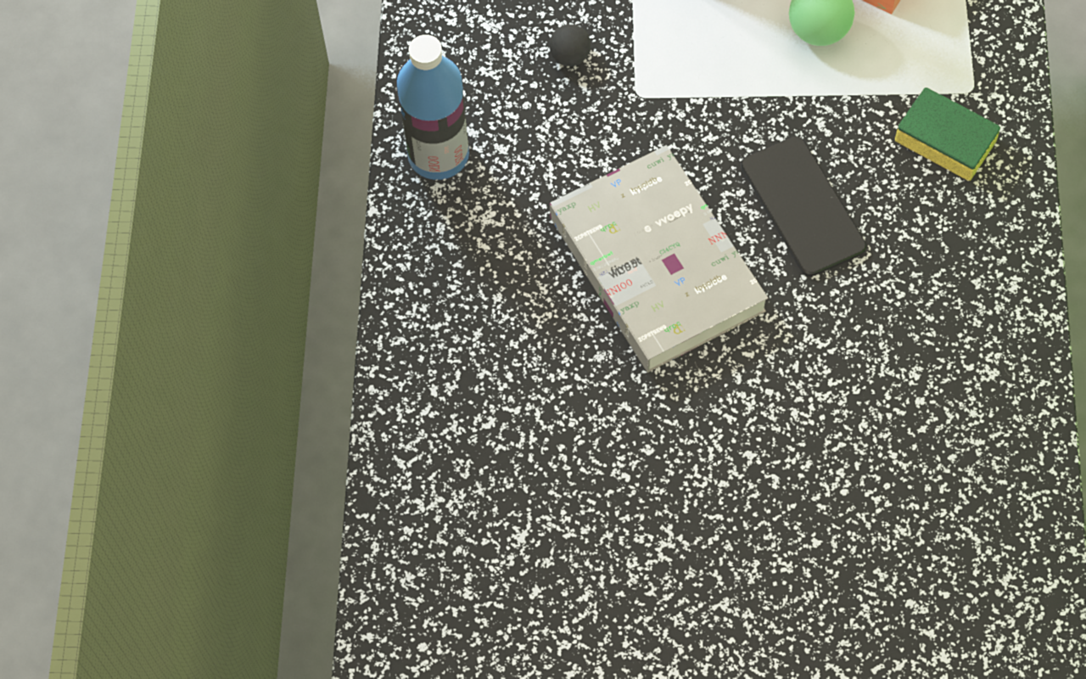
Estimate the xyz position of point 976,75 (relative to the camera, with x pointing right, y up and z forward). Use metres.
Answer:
(0.443, 0.270, 2.225)

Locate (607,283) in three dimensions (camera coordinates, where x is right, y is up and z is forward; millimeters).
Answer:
(63, 54, 2100)

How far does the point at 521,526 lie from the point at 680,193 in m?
0.37

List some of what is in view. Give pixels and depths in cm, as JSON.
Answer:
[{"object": "sponge", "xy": [947, 133], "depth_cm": 216.4}, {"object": "phone", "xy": [803, 206], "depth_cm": 215.6}]

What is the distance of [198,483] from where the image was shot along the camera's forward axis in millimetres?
2073

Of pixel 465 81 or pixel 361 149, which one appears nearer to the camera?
pixel 465 81

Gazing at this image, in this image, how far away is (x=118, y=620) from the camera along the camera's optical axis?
1741 millimetres

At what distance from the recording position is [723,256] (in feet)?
6.92

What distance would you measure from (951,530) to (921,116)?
427 mm

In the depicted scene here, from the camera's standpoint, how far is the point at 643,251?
2113 mm

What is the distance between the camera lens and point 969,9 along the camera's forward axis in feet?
7.41

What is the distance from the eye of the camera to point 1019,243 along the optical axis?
2143mm

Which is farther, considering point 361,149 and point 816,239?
point 361,149

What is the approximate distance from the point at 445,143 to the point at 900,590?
0.61 metres

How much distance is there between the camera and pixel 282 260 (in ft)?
8.42

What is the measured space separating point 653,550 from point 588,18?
1.925 feet

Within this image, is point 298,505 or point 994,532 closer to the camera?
point 994,532

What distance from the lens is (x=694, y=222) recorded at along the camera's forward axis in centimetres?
212.5
